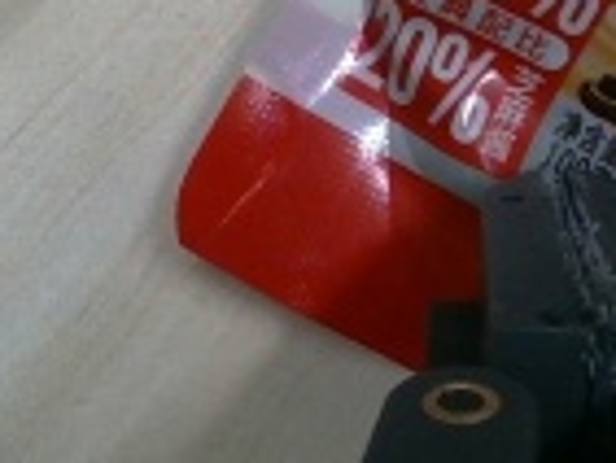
1. I want to know how far the surface at (x=15, y=194) is from the surface at (x=155, y=19). Report lengths in inches.
Approx. 1.0 inches.
2. I want to know how far the surface at (x=168, y=54) is from the surface at (x=591, y=93). Report lengths in inches.
Approx. 2.0 inches.
3. I want to know how far the surface at (x=50, y=233) is from the surface at (x=469, y=32). Report lengths in inches.
Approx. 2.1 inches.
4. What distance is the surface at (x=168, y=54) from the camera at? Report lengths in inches.
Approx. 4.7 inches.
5. Let me know the depth of the surface at (x=15, y=194). Report lengths in inches.
Approx. 4.6 inches.
